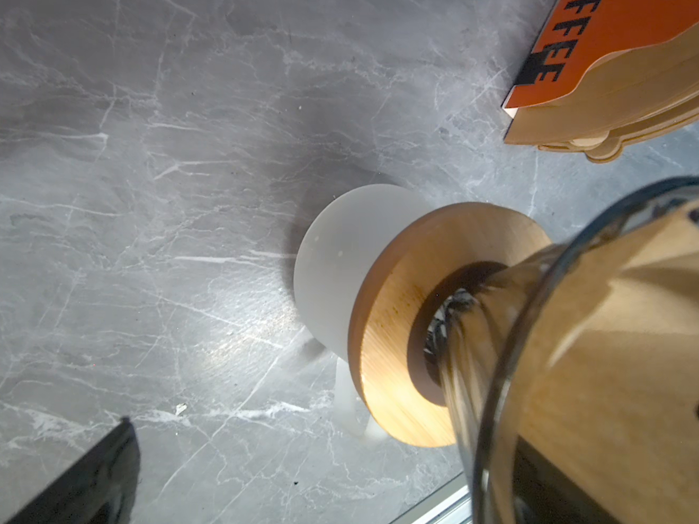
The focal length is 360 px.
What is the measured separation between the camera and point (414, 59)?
21.2 centimetres

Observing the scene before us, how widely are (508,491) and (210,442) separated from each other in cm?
20.9

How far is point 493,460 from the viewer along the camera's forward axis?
7.3 centimetres

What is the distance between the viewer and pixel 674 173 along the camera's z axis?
0.345 m

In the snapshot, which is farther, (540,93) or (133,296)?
(540,93)

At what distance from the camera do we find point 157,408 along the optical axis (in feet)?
0.684

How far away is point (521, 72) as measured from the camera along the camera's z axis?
243mm

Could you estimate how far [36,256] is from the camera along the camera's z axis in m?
0.160

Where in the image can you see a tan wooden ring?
(389, 325)

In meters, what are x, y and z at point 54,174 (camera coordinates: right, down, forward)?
(-0.141, -0.039, 0.153)

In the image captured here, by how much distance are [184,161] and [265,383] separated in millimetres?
140

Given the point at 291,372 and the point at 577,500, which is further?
the point at 291,372

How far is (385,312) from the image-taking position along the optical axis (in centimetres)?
13.2

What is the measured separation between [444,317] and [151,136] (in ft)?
0.519

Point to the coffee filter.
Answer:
[642, 346]

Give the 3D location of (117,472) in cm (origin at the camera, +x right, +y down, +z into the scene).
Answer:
(-5.5, 4.6, 8.1)

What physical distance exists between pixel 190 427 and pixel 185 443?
1.1cm

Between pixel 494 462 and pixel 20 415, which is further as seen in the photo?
pixel 20 415

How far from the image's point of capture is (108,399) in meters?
0.195
